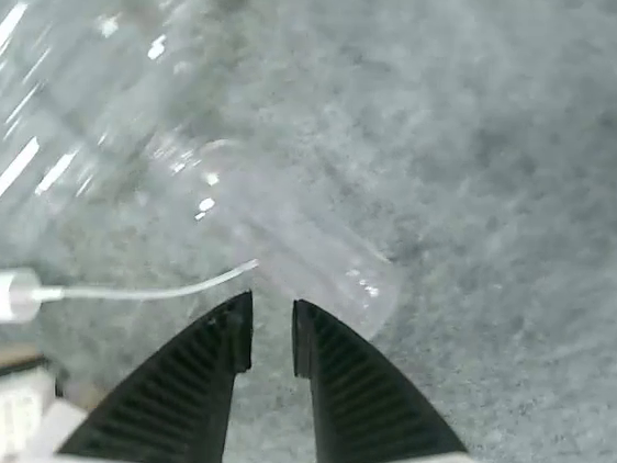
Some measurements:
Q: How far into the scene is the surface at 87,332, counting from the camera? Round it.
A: Roughly 25 cm from the viewpoint.
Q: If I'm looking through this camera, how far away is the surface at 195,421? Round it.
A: Roughly 9 cm.
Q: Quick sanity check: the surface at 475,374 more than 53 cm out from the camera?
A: No.
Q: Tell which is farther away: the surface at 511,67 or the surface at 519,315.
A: The surface at 519,315, by depth.
